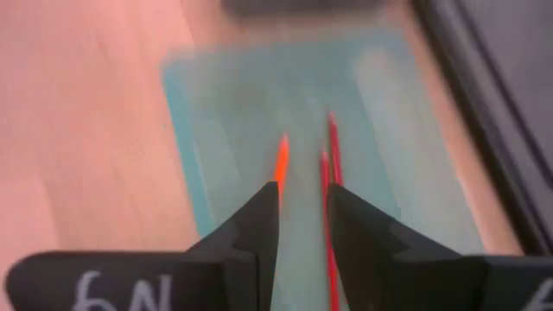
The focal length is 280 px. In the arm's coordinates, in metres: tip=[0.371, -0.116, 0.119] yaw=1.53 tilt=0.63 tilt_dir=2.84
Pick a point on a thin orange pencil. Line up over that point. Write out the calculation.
Thin orange pencil: pixel (281, 165)
Spot straight below the gripper: (258, 213)
Offset right in the picture ≈ 0.018 m
Offset up in the picture ≈ 0.041 m
Picture right, in the arm's axes = (cos(yaw), sin(yaw)) = (cos(1.53), sin(1.53)) = (0.041, 0.999)
Picture up, in the arm's axes = (-sin(yaw), cos(yaw)) = (-0.999, 0.041)
Move = offset right × picture right + offset up × picture up = 0.018 × (0.041, 0.999) + 0.041 × (-0.999, 0.041) = (-0.040, 0.020) m
New position = tip + move = (0.371, -0.116) + (-0.040, 0.020) = (0.331, -0.096) m
Distance to move = √((-0.040)² + 0.020²) = 0.045 m
Already lined up (within 0.02 m)? 0.045 ≥ 0.02, so no
